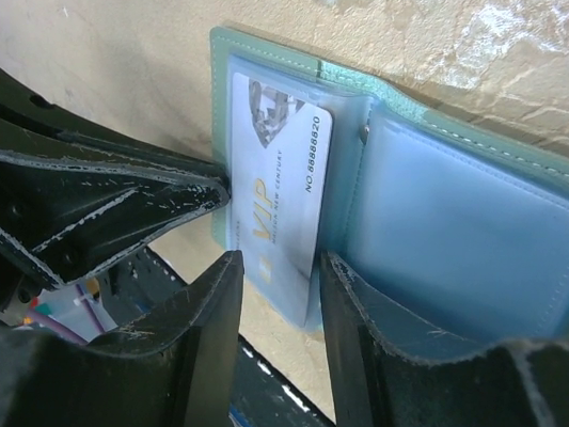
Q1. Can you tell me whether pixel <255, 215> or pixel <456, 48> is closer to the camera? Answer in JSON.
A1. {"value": "pixel <456, 48>"}

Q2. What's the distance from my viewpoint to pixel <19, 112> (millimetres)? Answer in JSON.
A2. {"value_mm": 154}

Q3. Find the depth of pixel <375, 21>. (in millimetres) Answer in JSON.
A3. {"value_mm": 116}

